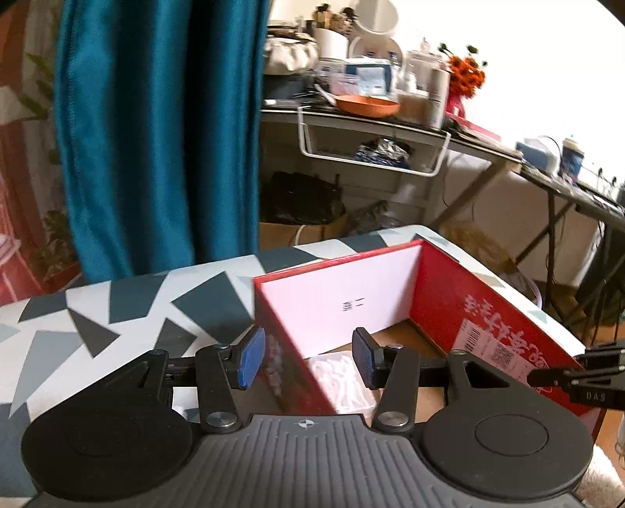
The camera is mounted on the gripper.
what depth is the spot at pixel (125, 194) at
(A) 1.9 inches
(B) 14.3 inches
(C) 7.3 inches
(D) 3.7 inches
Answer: (B) 14.3 inches
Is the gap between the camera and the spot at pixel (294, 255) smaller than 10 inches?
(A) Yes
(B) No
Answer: (B) No
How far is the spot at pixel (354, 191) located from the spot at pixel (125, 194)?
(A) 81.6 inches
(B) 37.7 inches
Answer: (B) 37.7 inches
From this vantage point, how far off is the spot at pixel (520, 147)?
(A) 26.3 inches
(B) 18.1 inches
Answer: (A) 26.3 inches
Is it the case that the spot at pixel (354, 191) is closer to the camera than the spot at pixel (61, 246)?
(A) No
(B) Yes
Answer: (A) No
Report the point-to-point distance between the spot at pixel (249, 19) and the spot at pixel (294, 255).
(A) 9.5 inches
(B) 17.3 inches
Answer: (B) 17.3 inches
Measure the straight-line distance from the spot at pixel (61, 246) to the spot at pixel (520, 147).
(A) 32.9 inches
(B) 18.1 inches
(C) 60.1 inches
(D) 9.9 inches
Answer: (C) 60.1 inches
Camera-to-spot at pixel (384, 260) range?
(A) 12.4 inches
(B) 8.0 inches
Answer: (A) 12.4 inches
